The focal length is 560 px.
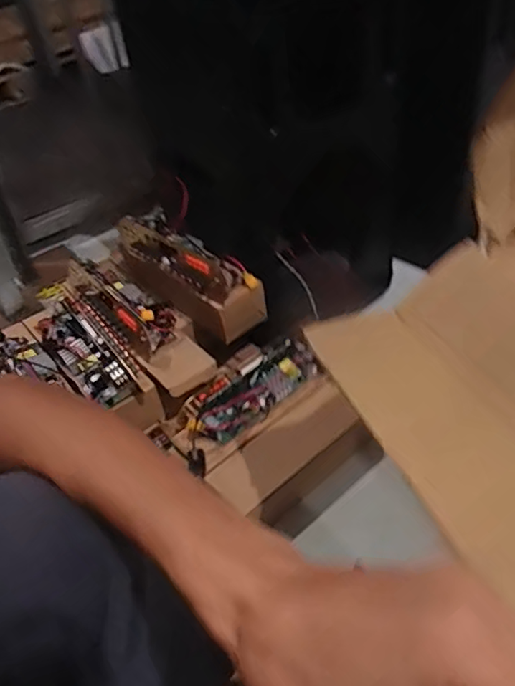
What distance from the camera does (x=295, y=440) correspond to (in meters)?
0.83

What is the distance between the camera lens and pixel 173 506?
247mm

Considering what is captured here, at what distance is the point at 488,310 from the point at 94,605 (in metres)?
0.42

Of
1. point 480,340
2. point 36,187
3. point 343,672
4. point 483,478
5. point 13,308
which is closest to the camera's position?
point 343,672

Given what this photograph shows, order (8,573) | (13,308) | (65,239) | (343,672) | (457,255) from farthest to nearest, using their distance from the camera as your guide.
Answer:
1. (65,239)
2. (13,308)
3. (457,255)
4. (8,573)
5. (343,672)

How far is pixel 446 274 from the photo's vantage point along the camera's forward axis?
0.55 meters

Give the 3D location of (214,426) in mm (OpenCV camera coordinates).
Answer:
(-65, 124, 819)

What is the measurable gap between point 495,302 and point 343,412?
0.36 meters

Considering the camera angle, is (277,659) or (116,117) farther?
(116,117)

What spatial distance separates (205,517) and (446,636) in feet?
0.38

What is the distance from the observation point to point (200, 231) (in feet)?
3.14

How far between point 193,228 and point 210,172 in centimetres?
9.9

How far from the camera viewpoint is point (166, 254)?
37.01 inches

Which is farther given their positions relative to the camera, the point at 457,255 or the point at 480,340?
the point at 457,255

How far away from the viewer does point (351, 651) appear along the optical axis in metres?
0.16

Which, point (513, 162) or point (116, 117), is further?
point (116, 117)

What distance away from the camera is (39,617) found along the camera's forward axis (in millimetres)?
246

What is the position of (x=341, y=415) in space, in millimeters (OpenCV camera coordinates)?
(126, 111, 841)

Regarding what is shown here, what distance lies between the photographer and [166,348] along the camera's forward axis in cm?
88.6

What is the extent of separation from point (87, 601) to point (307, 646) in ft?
0.43

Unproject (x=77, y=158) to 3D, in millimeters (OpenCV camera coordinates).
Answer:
(-523, -528, 1660)

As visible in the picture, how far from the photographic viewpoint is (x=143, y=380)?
2.750 ft

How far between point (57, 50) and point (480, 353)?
2313 millimetres
